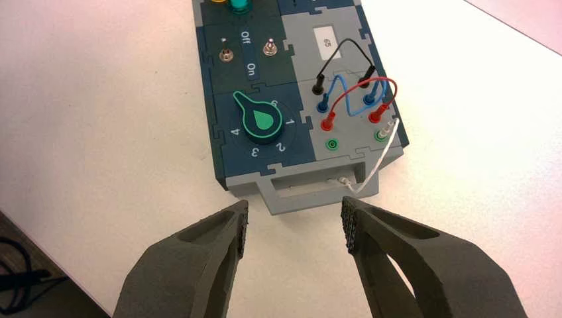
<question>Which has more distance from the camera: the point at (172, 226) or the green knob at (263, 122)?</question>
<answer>The point at (172, 226) is farther.</answer>
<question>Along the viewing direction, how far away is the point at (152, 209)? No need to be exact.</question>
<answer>It's about 38 cm away.</answer>
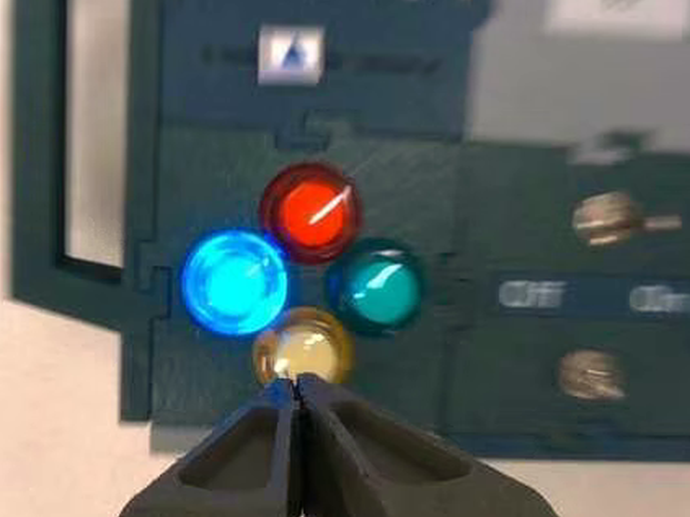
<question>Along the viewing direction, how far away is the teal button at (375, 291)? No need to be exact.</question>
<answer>It's about 23 cm away.</answer>
